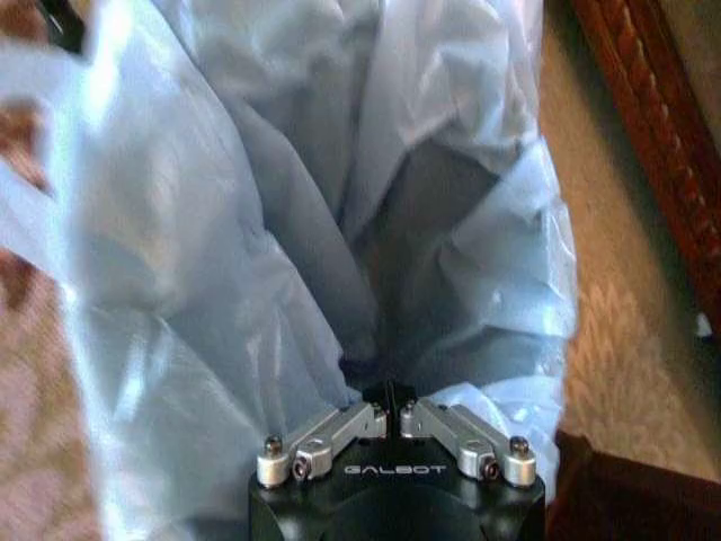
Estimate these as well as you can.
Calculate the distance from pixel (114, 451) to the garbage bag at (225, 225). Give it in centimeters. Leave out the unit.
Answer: 6.1
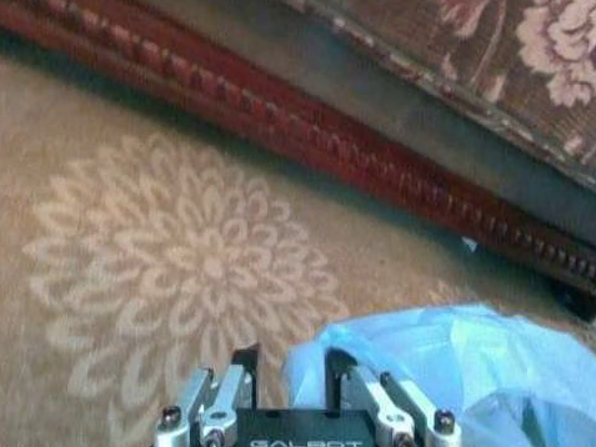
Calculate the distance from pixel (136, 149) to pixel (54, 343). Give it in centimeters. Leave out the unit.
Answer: 28.1
